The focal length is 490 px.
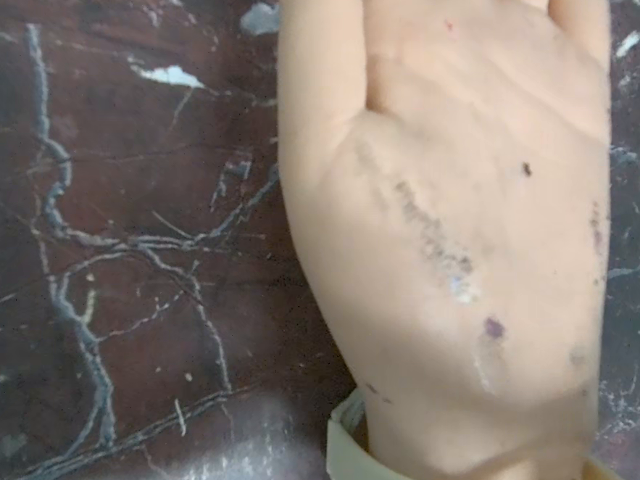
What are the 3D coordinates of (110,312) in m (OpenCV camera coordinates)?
(-0.051, 0.017, 0.111)

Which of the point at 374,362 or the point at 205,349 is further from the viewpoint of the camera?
the point at 205,349

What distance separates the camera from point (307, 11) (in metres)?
0.092

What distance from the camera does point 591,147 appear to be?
0.395 ft

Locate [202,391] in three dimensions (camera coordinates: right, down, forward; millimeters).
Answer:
(-31, 37, 122)

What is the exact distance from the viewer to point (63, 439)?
0.353 ft

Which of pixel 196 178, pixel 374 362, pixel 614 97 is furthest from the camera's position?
pixel 614 97

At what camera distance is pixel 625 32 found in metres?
0.173

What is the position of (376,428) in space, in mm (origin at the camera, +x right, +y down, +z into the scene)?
(11, 37, 104)

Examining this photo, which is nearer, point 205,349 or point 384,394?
point 384,394

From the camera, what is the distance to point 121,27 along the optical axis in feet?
0.356

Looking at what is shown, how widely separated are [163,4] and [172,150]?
0.031m

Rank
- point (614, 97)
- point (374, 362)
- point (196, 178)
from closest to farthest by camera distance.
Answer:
point (374, 362)
point (196, 178)
point (614, 97)

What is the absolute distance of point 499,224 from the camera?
0.102m

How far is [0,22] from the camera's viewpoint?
0.320ft

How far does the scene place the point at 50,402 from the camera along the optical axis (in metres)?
0.106

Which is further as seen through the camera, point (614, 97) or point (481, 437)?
point (614, 97)

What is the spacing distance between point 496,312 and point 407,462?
0.034 metres

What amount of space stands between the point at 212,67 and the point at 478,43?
5.9 centimetres

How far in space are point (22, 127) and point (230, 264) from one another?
57mm

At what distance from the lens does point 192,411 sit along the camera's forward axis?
0.121m

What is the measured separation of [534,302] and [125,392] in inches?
3.65
